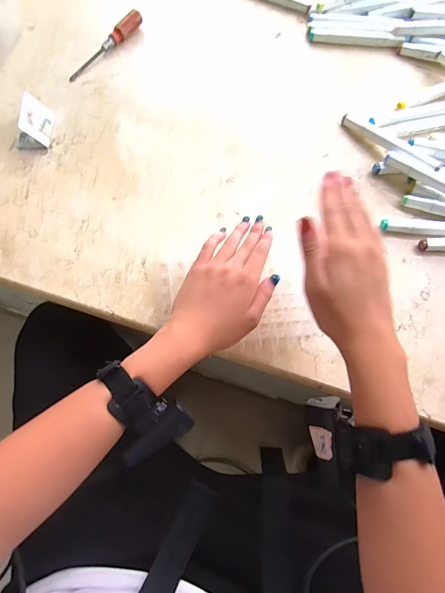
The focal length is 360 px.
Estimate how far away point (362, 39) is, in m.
0.562
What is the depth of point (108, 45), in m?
0.537
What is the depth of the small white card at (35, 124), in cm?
49.0
